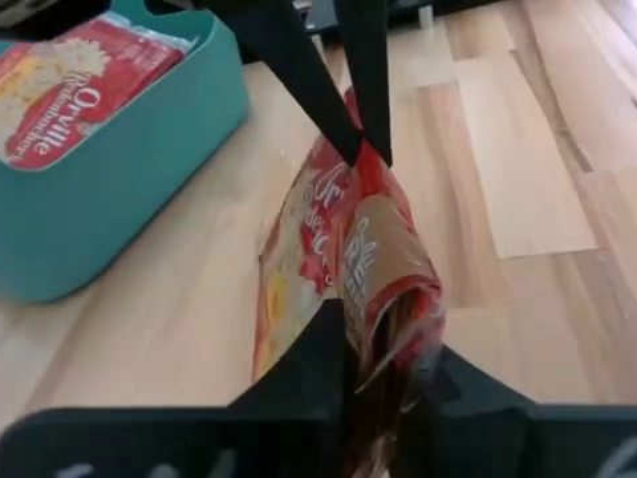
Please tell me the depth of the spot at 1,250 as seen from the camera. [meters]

Maybe 0.224 meters.

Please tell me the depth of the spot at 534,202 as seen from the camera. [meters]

Maybe 0.208 meters.

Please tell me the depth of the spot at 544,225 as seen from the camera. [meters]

Maybe 0.196 meters.

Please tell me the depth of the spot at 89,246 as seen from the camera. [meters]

Maybe 0.251 meters.

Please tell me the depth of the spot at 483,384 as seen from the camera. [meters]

Maybe 0.063 meters.

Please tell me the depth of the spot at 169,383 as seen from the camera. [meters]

Maybe 0.195 meters.

